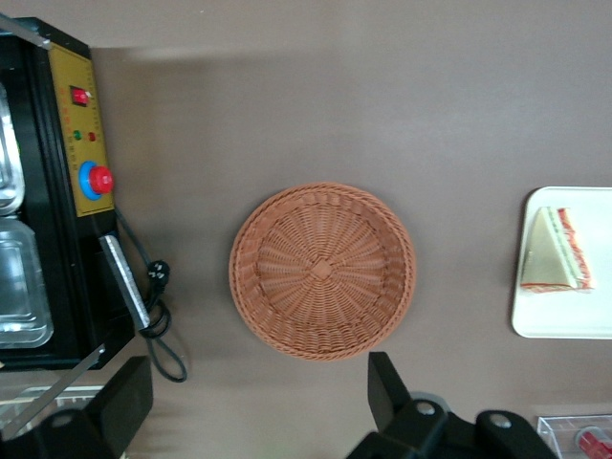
**Question:** The point at column 519, row 237: less than 100 centimetres from camera?
**Answer:** Yes.

**Question:** what depth is the tabletop at column 382, row 106 at
(in cm) Tell me briefly.
**Answer:** The camera is 58.9 centimetres from the tabletop at column 382, row 106.

**Question:** Camera distance of the point at column 273, row 152? (in cm) Tell me briefly.
**Answer:** Approximately 60.5 centimetres.

**Question:** Estimate the camera's range to the point at column 236, row 286. (in cm) Tell me briefly.
**Answer:** 59.6 centimetres or so.

**Question:** Need depth of the point at column 490, row 280 from the camera. (in cm) Tell me briefly.
**Answer:** Approximately 64.2 centimetres.

**Question:** What depth does the camera see the point at column 404, row 175 at? (in cm) Tell me briefly.
**Answer:** 60.9 centimetres from the camera.

